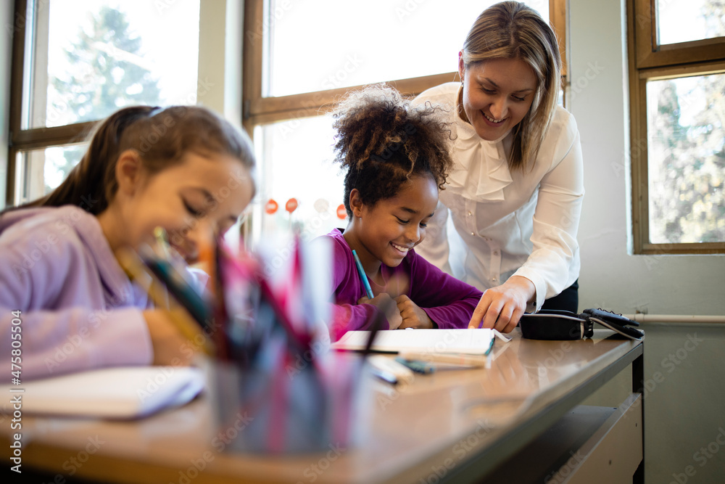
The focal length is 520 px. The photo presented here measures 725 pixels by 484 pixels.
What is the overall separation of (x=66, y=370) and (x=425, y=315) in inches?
31.0

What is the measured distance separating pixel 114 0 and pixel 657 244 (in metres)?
3.31

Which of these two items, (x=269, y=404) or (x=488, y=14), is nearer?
(x=269, y=404)

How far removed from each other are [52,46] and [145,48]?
2.87 ft

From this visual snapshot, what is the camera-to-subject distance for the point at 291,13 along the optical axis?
2.76m

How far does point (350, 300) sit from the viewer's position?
1.15 m

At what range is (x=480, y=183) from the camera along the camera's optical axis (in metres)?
1.45

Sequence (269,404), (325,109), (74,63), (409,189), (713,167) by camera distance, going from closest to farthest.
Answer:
(269,404), (409,189), (713,167), (325,109), (74,63)

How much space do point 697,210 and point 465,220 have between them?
98 centimetres

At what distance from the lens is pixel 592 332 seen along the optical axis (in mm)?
1030

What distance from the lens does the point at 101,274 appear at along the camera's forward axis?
68 cm

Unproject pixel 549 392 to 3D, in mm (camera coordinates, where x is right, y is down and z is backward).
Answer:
(179, 144, -503)

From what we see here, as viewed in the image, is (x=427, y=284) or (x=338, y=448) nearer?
(x=338, y=448)

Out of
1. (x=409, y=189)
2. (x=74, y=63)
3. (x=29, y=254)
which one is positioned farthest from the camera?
(x=74, y=63)

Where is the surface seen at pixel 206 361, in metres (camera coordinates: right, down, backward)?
(-0.09, 0.07, -0.30)

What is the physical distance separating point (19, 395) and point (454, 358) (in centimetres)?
45

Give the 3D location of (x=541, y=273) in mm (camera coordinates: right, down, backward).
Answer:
(414, 74, -1212)

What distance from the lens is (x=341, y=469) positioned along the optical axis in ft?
0.89

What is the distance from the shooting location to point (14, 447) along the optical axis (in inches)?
12.9

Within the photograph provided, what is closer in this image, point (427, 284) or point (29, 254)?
point (29, 254)

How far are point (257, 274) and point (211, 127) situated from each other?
1.76ft

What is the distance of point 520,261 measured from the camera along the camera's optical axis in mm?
1607

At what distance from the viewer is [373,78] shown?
2.48 m
